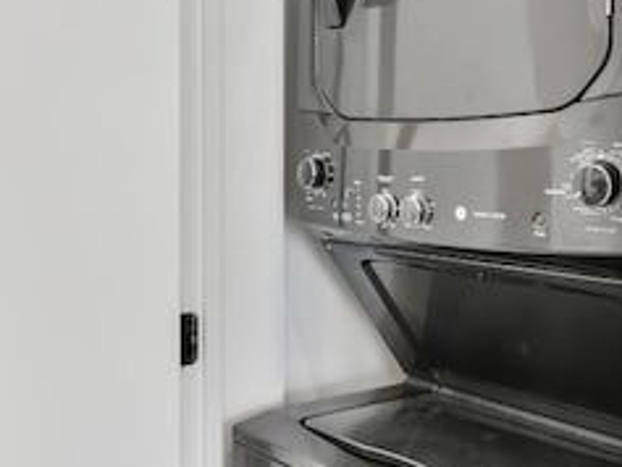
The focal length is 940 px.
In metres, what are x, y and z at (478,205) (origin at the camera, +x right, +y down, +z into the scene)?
(0.20, -0.04, 1.17)

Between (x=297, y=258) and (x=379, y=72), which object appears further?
(x=297, y=258)

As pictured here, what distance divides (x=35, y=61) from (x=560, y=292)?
0.80 m

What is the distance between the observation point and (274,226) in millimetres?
1581

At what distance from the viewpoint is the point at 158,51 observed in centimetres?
143

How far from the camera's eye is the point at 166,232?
147 centimetres

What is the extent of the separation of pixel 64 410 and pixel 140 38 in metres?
0.57

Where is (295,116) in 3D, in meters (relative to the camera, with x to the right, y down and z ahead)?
(-0.03, -0.19, 1.52)

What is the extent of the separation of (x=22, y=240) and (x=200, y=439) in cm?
44

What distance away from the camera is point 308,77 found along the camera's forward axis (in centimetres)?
148

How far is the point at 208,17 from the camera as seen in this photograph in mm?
1500

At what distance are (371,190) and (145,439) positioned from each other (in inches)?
21.0

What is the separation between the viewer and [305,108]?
149 centimetres

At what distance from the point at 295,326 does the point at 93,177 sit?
1.51 feet

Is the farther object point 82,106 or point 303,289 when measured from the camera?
point 303,289

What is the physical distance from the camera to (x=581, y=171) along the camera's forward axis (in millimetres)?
1051

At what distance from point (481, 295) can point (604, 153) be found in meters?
0.41

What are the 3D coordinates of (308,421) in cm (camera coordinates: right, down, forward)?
(-1, 28, 150)

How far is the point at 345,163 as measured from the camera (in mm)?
1396

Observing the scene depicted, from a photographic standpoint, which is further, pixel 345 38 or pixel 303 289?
pixel 303 289

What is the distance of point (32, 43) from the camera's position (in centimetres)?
134
